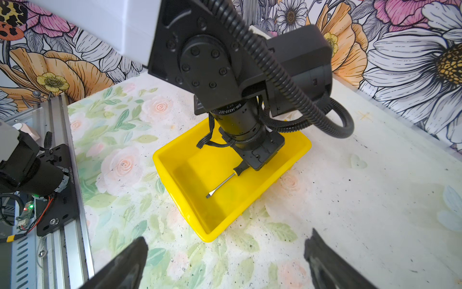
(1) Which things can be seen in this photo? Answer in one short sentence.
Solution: A black and white robot arm, a yellow tray with a screwdriver in it, a floral-patterned table, a metal rail with dark mechanical parts, and a flowery backdrop are in view.
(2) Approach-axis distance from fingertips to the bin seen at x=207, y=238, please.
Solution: 90 millimetres.
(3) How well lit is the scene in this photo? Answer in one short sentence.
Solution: The scene is brightly and fairly evenly lit.
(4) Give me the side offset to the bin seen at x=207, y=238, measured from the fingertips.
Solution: 24 millimetres to the left.
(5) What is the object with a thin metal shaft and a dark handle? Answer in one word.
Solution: Screwdriver
